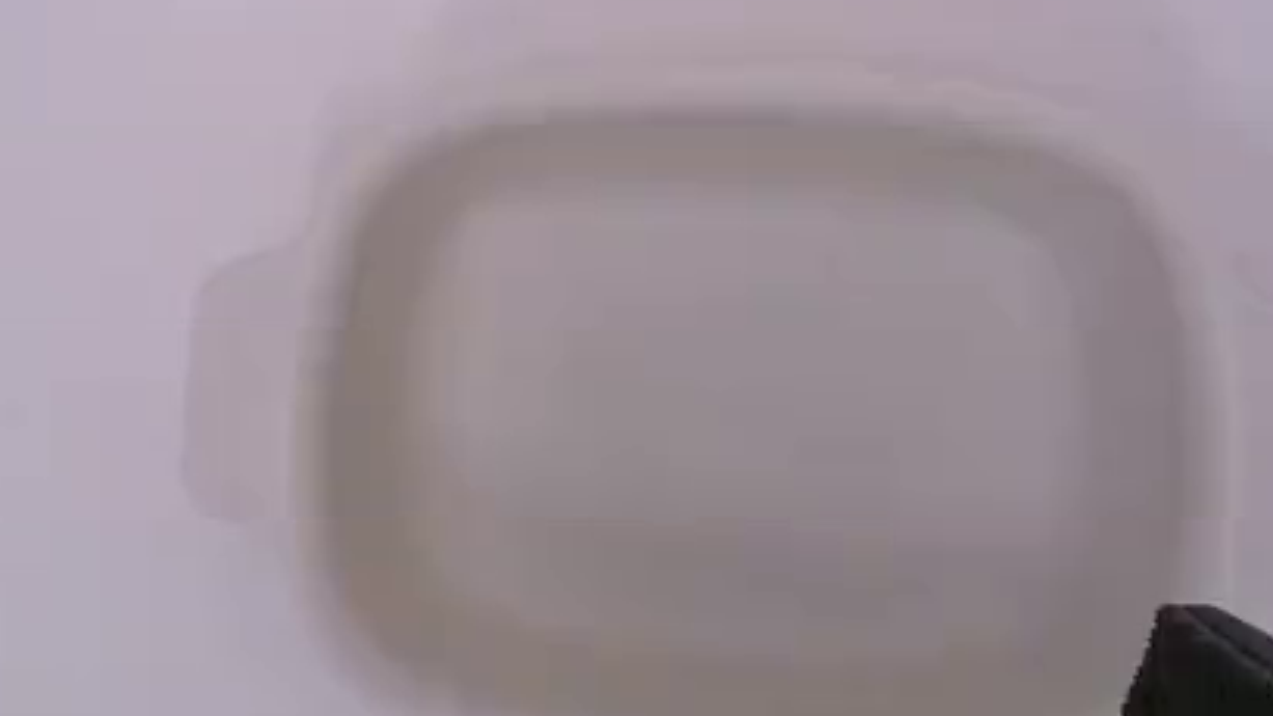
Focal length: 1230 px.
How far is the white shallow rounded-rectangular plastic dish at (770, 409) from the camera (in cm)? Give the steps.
True size ~ 21.3 cm
Edges: (299, 379), (1212, 433)
Apparent size = sqrt((1212 - 299)**2 + (433 - 379)**2) = 915 px
Distance = focal length * true size / apparent size = 1230 * 21.3 / 915 = 28.6 cm
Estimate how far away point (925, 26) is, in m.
0.301
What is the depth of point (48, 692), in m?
0.299
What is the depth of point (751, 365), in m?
0.293
